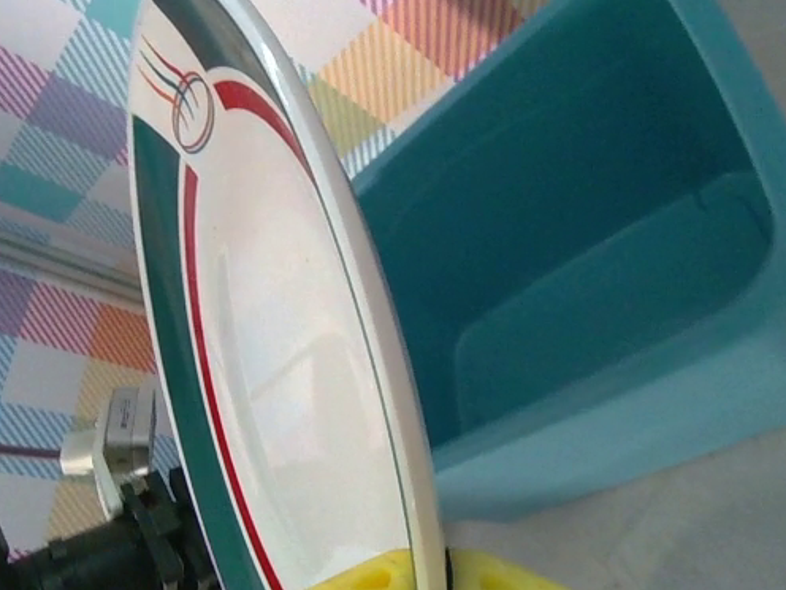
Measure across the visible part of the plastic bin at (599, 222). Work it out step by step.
Actual size ≈ 26.0 cm
Opposite edges: (529, 20), (669, 464)
Size in pixels = √((669 − 529)² + (464 − 20)²) = 466 px
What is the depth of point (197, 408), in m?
0.211
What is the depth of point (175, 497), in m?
0.333
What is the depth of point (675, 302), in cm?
42.7
